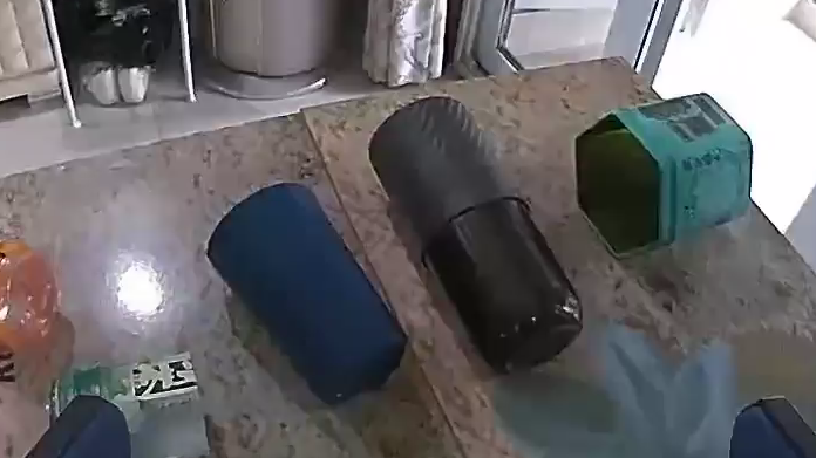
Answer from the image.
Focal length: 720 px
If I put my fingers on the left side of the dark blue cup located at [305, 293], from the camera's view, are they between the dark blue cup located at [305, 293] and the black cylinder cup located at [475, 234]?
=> No
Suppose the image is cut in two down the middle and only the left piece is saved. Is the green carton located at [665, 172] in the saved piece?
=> No
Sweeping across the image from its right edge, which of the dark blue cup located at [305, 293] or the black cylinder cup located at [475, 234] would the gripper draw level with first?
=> The black cylinder cup
